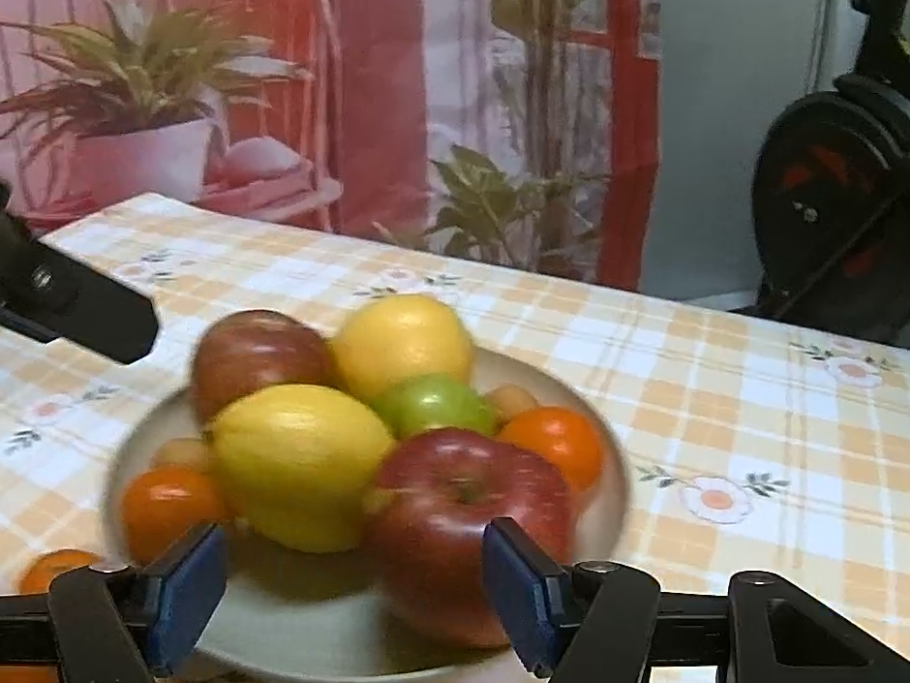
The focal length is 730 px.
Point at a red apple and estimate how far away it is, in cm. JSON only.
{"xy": [470, 506], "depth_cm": 18.6}
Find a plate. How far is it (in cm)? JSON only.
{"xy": [348, 646], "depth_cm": 21.8}
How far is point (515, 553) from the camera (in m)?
0.12
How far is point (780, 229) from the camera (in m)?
1.23
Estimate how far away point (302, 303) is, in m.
0.45
